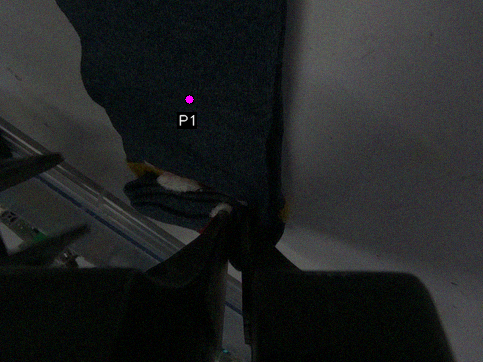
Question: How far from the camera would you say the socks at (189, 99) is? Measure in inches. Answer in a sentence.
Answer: The camera is 4.0 in from the socks at (189, 99).

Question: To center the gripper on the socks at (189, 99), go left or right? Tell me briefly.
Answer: Going by the photo, left.

